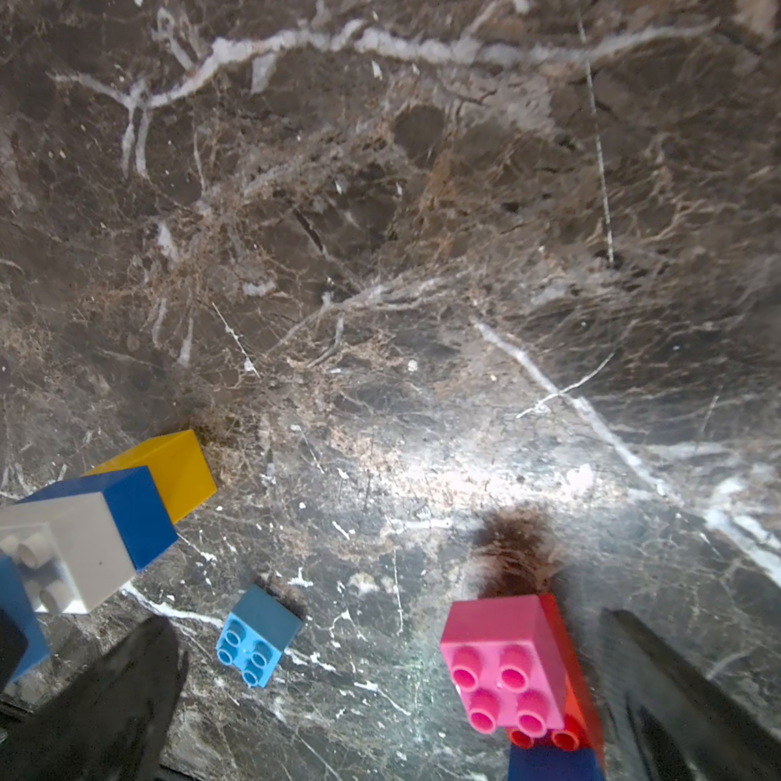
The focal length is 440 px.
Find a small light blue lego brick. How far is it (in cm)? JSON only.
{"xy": [261, 627], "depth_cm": 21.5}
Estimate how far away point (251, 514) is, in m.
0.22
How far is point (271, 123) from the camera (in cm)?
15.2
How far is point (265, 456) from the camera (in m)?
0.20
